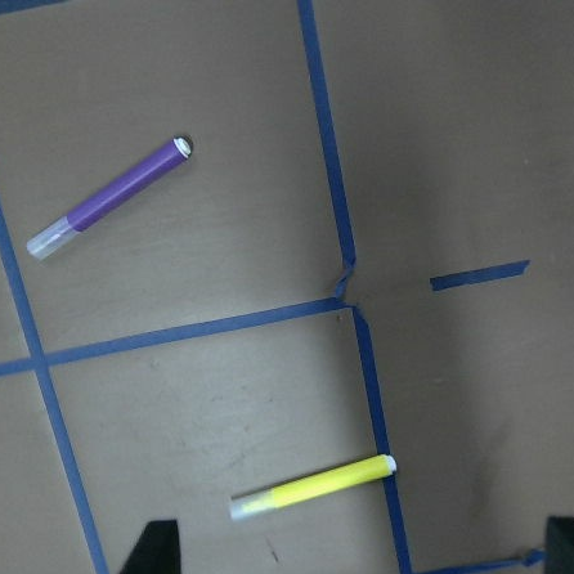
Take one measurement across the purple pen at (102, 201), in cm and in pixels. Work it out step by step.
Actual size ≈ 13.9 cm
Edges: (30, 253), (191, 140)
Size in pixels = √((191 − 30)² + (253 − 140)²) = 197 px
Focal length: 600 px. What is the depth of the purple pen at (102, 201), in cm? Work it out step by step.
Depth = focal length × actual size ÷ size in pixels = 600 × 13.9 ÷ 197 = 42.3 cm
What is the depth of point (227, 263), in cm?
43.1
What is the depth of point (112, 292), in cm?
43.2
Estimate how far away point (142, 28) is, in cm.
39.8
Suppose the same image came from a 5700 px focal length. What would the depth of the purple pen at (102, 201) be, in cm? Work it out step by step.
Depth = focal length × actual size ÷ size in pixels = 5700 × 13.9 ÷ 197 = 402.2 cm
